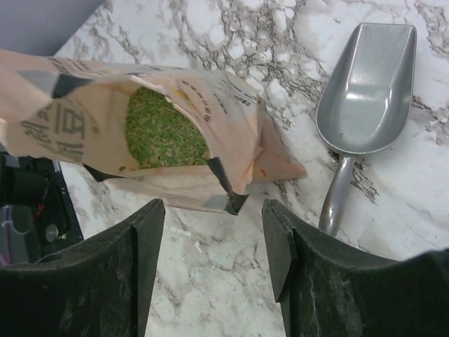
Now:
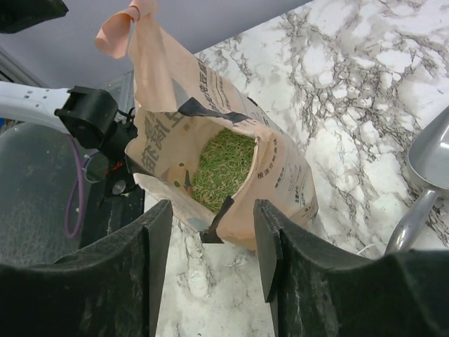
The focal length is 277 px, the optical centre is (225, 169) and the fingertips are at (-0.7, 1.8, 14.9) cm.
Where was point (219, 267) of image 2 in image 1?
[177, 286]
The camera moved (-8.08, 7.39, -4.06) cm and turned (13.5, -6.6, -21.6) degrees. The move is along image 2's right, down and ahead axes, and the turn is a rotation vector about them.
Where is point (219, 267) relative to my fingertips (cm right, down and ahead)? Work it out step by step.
Match in image 1: (177, 286)
Lens distortion: small
Corrected for the turn = (177, 286) rotated by (-13.5, 6.6, 21.6) degrees = (148, 343)
Shift in y = 343 − 267 = 76 px
Pixels from centre = 343 − 169 = 174 px
Depth = (focal length × move down − pixels from centre × move ahead) / shift = (277 × 7.39 − 174 × (-4.06)) / 76 = (2047.03 − (-706.44)) / 76 = 2753.47 / 76 = 36.2 cm
Right of the camera = (x − centre x) × depth / focal length = (219 − 225) × 36.2 / 277 = -0.8 cm
Down from the camera = (y − centre y) × depth / focal length = (267 − 169) × 36.2 / 277 = 12.8 cm
From the fingertips = (right, down, depth) − fingertips = (-0.8, 12.8, 36.2) − (-0.7, 1.8, 14.9) = (-0.1, 11.0, 21.3) cm
Between the fingers? no
